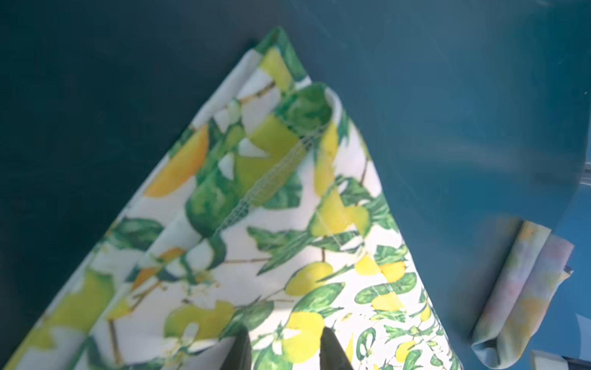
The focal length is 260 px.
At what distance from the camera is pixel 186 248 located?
0.064m

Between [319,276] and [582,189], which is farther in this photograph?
[582,189]

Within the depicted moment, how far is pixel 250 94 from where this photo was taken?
0.065 m

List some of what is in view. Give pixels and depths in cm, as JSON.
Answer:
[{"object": "lemon skirt", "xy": [280, 238], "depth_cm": 7.4}]

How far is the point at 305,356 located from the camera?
0.104 metres

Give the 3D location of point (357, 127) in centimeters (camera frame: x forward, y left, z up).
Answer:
(9.6, -2.3, 2.0)

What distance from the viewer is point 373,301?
0.384ft

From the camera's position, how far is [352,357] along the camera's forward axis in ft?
0.416

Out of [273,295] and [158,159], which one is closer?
[158,159]

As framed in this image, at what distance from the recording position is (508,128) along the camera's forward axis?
19.4 cm

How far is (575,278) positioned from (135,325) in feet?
2.396

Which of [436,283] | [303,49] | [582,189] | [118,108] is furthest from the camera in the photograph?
[582,189]

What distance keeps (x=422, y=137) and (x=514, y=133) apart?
136 millimetres

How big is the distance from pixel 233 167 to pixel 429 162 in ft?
0.371

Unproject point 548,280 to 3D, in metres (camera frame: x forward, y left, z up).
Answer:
(0.312, -0.295, -0.103)

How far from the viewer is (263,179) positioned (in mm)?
67

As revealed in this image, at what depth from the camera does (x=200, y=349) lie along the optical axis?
0.075 meters

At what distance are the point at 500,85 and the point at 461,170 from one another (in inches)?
2.16
